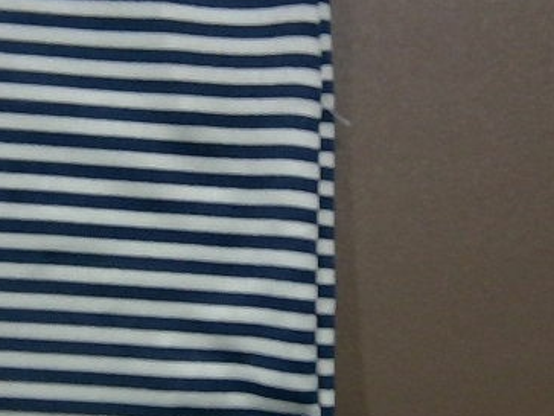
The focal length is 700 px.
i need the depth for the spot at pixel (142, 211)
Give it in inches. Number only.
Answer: 6.2
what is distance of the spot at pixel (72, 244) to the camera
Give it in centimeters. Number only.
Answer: 15.5
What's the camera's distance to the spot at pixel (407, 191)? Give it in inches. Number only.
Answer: 6.3
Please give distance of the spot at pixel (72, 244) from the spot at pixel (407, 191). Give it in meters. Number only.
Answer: 0.076
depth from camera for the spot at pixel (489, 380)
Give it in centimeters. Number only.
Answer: 15.9
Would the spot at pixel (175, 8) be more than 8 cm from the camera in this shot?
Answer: yes
